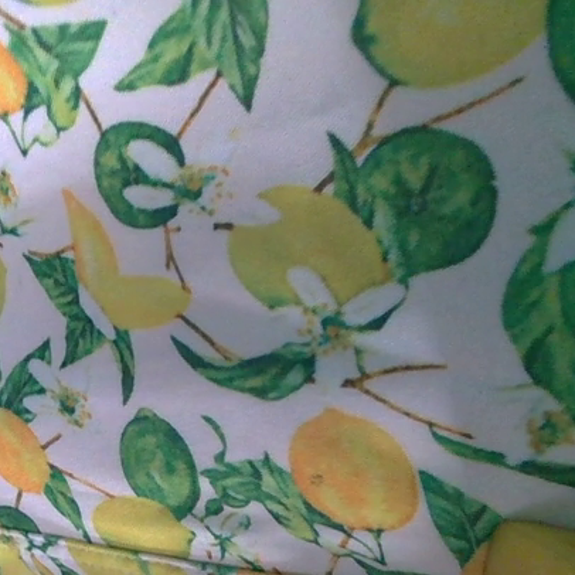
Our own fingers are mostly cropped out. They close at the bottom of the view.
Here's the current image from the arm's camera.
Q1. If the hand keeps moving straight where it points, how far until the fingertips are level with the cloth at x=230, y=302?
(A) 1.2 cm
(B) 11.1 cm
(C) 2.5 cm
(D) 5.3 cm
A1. (C) 2.5 cm

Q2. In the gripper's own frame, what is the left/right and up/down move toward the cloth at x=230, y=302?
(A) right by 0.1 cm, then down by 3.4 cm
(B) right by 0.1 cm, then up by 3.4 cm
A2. (B) right by 0.1 cm, then up by 3.4 cm

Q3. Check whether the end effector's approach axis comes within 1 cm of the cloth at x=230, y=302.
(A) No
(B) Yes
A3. (A) No

